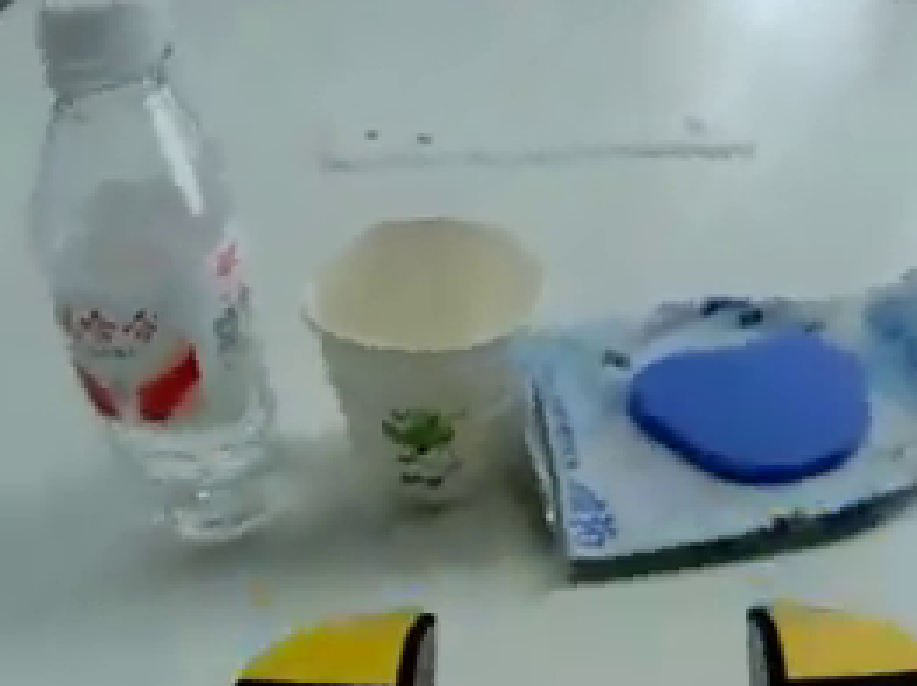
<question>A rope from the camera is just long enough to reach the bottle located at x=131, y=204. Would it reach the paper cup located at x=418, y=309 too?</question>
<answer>no</answer>
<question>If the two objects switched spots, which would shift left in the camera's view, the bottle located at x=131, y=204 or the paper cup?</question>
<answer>the paper cup</answer>
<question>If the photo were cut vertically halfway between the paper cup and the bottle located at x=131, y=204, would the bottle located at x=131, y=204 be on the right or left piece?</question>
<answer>left</answer>
